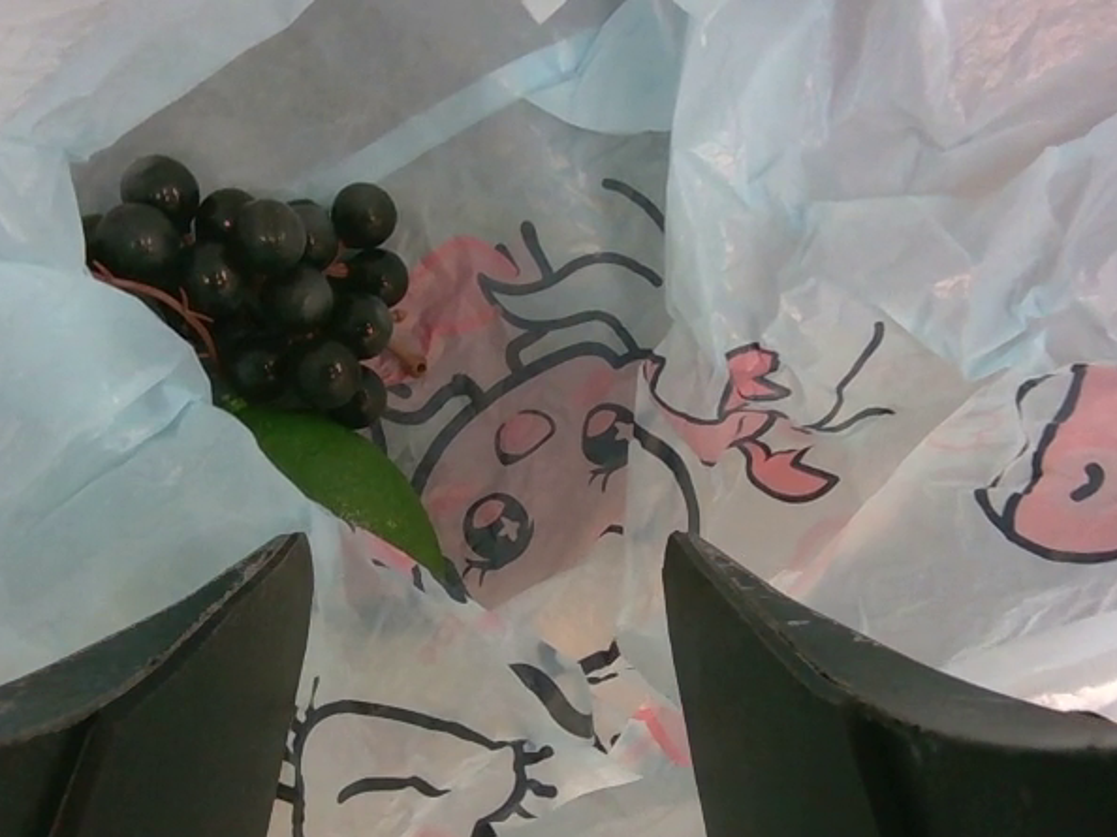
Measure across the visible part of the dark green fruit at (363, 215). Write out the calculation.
Physical span ≈ 1.8 cm
Edge pixels: (363, 183), (363, 247)
Span in pixels = 247 − 183 = 64 px
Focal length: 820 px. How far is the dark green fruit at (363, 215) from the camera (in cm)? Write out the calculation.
Depth = focal length × physical span ÷ span in pixels = 820 × 1.8 ÷ 64 = 23.1 cm
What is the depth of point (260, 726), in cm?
11.4
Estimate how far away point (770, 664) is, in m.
0.093
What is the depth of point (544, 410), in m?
0.267
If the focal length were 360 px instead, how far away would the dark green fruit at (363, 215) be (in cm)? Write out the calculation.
Depth = focal length × physical span ÷ span in pixels = 360 × 1.8 ÷ 64 = 10.1 cm
